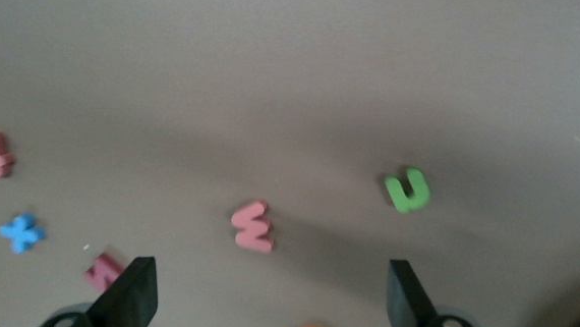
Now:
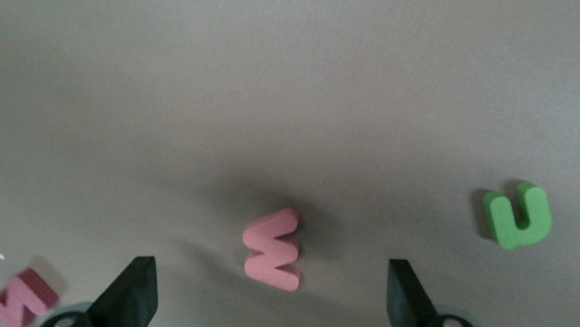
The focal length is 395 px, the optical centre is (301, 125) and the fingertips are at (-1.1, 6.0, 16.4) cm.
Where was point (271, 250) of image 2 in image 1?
[250, 227]
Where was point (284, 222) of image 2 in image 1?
[256, 208]
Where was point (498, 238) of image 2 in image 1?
[395, 206]
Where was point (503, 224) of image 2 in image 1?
[397, 196]
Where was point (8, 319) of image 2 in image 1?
[96, 286]
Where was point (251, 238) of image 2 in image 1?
[237, 220]
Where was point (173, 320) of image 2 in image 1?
[196, 278]
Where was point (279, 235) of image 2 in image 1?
[254, 217]
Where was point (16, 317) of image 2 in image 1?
[101, 284]
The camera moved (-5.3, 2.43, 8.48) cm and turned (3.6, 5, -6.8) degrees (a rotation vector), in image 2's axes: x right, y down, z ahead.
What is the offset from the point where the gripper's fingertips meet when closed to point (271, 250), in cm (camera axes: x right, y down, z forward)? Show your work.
In image 1: (250, 227)
Lens distortion: small
Corrected for the turn = (250, 227) rotated by (-3.6, -5, 6.8) degrees = (200, 247)
Shift in x = 200 - 271 = -71 px
Pixels from centre = 200 - 301 = -101 px
Depth = (focal length · move right - pixels from centre · move ahead) / shift = (395 · (-5.3) - (-101) · 8.48) / (-71) = (-2093.5 - (-856.48)) / (-71) = -1237.02 / (-71) = 17.4 cm
Right of the camera = (x - centre x) · depth / focal length = (271 - 301) · 17.4 / 395 = -1.3 cm
Down from the camera = (y - centre y) · depth / focal length = (250 - 125) · 17.4 / 395 = 5.5 cm
From the fingertips = (right, down, depth) - fingertips = (-1.3, 5.5, 17.4) - (-1.1, 6.0, 16.4) = (-0.2, -0.5, 1.0) cm
Would the fingertips close on that exact spot? maybe
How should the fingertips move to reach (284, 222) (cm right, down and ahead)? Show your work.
In image 1: (256, 208)
Lens distortion: small
Corrected for the turn = (256, 208) rotated by (-3.6, -5, 6.8) degrees = (208, 228)
Shift in x = 208 - 284 = -76 px
Pixels from centre = 208 - 301 = -93 px
Depth = (focal length · move right - pixels from centre · move ahead) / shift = (395 · (-5.3) - (-93) · 8.48) / (-76) = (-2093.5 - (-788.64)) / (-76) = -1304.86 / (-76) = 17.2 cm
Right of the camera = (x - centre x) · depth / focal length = (284 - 301) · 17.2 / 395 = -0.7 cm
Down from the camera = (y - centre y) · depth / focal length = (222 - 125) · 17.2 / 395 = 4.2 cm
From the fingertips = (right, down, depth) - fingertips = (-0.7, 4.2, 17.2) - (-1.1, 6.0, 16.4) = (0.4, -1.8, 0.8) cm
Would the fingertips close on that exact spot? maybe
